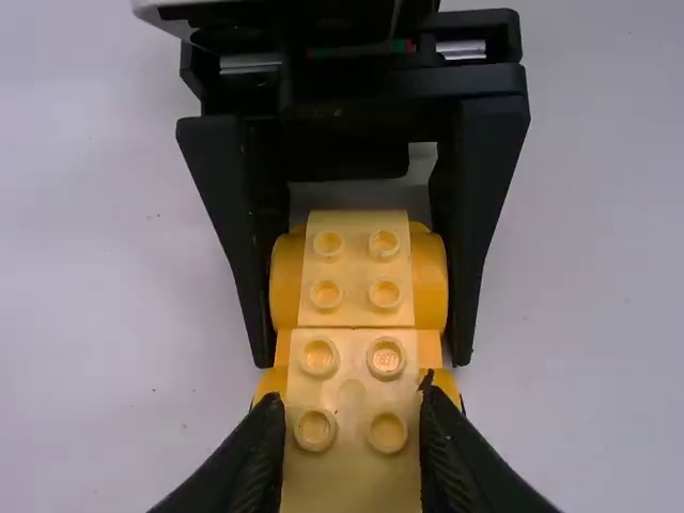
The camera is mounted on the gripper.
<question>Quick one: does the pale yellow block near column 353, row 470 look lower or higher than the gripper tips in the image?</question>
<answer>lower</answer>
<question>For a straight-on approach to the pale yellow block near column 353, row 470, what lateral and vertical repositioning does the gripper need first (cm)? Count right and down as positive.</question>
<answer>0, 1</answer>
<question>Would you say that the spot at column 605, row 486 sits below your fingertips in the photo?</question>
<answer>yes</answer>
